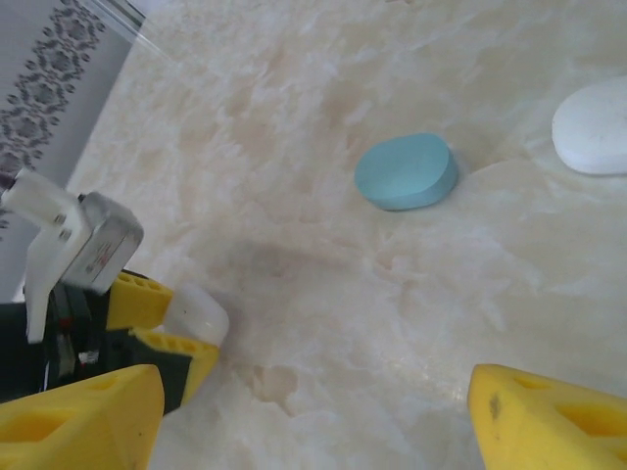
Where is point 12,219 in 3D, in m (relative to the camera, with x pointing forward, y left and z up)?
(0.591, 0.467, 0.030)

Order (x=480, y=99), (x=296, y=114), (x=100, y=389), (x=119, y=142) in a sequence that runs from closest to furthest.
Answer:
(x=100, y=389)
(x=480, y=99)
(x=296, y=114)
(x=119, y=142)

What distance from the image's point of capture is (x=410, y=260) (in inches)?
9.03

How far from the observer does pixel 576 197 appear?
19.0 centimetres

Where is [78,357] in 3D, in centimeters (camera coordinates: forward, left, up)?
(20.3, 12.5, -6.3)

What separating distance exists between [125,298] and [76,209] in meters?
0.094

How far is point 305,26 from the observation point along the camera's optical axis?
1.210ft

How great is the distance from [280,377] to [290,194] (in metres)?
0.137

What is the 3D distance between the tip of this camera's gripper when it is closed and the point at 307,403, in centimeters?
15.8

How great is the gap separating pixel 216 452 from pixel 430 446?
152mm

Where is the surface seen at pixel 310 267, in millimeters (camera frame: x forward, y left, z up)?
(271, 3, -20)

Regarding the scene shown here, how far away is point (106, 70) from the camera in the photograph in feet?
2.158

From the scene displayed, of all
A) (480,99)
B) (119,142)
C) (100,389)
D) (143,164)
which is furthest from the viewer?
(119,142)

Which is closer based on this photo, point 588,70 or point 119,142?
point 588,70

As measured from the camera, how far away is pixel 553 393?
7.4 centimetres

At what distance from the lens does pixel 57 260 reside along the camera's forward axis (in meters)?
0.184

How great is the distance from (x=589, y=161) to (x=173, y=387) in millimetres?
251

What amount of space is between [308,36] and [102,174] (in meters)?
0.350

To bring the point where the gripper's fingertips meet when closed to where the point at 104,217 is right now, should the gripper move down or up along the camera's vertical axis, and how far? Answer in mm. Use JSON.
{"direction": "up", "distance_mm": 46}

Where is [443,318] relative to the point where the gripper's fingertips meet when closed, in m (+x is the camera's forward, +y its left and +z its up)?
(0.114, -0.069, -0.008)

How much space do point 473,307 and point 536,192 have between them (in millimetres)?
69

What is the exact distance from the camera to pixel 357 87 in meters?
0.302

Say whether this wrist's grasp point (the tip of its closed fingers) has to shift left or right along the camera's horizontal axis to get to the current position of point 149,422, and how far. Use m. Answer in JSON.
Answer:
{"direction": "left", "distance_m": 0.038}

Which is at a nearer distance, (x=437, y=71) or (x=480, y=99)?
(x=480, y=99)

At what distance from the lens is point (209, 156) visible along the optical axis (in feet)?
1.282

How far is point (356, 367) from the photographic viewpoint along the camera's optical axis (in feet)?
0.744

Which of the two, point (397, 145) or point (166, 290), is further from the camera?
point (166, 290)
